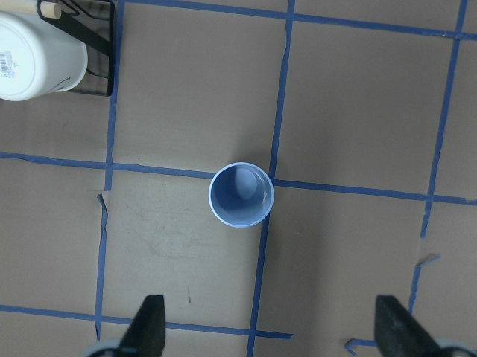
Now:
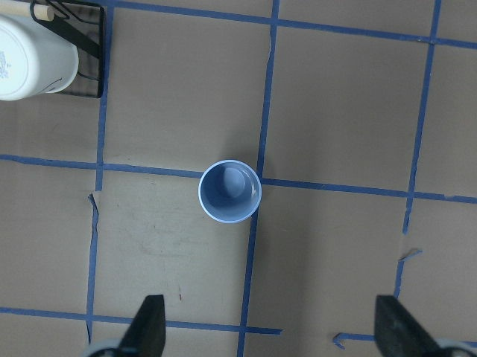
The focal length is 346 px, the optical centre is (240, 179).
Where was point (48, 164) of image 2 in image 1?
[58, 163]
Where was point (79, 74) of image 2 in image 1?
[88, 71]
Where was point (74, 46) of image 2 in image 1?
[83, 44]
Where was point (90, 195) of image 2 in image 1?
[99, 195]
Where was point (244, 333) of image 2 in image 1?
[254, 337]
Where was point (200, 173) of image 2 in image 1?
[211, 174]
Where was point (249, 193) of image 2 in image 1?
[261, 196]
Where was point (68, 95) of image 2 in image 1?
[78, 93]
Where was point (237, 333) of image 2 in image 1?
[246, 337]
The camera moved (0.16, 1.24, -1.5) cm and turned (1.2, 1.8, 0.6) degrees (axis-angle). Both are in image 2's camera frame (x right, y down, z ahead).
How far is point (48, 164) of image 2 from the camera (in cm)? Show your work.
In image 1: (58, 163)
Lens distortion: small
Corrected for the turn = (58, 163) rotated by (-1.2, -1.8, -0.6) degrees = (44, 172)
Parallax in y = 172 - 164 = 8 px, too small to triangulate
Depth by eye ≈ 51.9 cm
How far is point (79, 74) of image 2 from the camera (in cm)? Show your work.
In image 1: (88, 71)
Lens distortion: small
Corrected for the turn = (88, 71) rotated by (-1.2, -1.8, -0.6) degrees = (75, 79)
Parallax in y = 79 - 74 = 5 px, too small to triangulate
Depth by eye ≈ 50.4 cm
